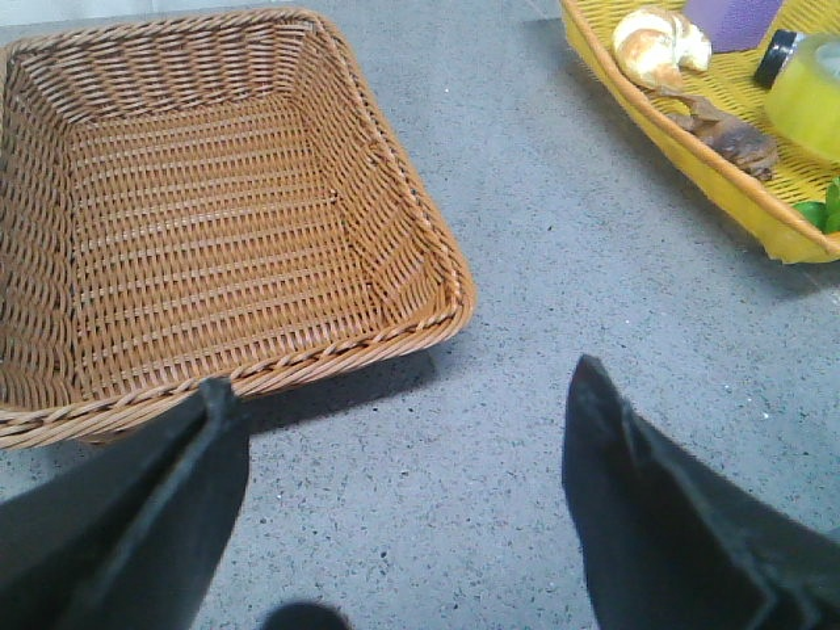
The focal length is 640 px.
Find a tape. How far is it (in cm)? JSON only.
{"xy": [803, 99], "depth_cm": 48.3}
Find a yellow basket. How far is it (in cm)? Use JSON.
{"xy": [759, 206], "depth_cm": 40.0}
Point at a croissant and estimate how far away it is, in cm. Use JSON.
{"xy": [654, 40], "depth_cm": 54.6}
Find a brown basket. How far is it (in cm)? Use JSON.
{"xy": [217, 210], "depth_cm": 42.9}
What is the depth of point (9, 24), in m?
0.592
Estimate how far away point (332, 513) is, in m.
0.314
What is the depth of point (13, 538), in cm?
6.4
